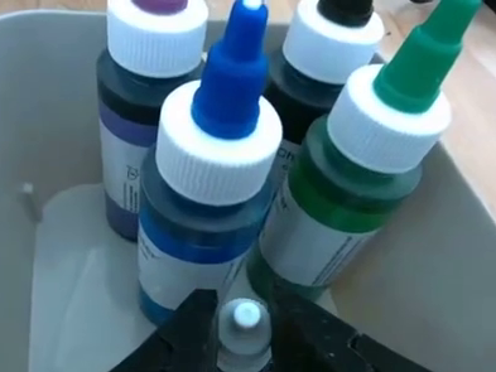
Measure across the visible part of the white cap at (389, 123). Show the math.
Real span ≈ 2.5 cm
Endpoints: (338, 98), (433, 145)
Span in pixels = √((433 − 338)² + (145 − 98)²) = 106 px
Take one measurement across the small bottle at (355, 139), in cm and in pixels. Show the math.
Real span ≈ 3.1 cm
Endpoints: (317, 120), (421, 174)
Span in pixels = √((421 − 317)² + (174 − 120)²) = 117 px
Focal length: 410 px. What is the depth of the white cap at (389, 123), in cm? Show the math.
Depth = focal length × real span ÷ span in pixels = 410 × 2.5 ÷ 106 = 9.7 cm
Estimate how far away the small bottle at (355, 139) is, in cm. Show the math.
Depth = focal length × real span ÷ span in pixels = 410 × 3.1 ÷ 117 = 10.9 cm
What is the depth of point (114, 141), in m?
0.133
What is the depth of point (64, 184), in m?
0.186
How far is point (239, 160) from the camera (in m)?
0.085
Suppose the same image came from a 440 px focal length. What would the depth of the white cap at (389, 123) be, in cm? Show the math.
Depth = focal length × real span ÷ span in pixels = 440 × 2.5 ÷ 106 = 10.4 cm
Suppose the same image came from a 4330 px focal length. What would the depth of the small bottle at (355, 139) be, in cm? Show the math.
Depth = focal length × real span ÷ span in pixels = 4330 × 3.1 ÷ 117 = 114.7 cm
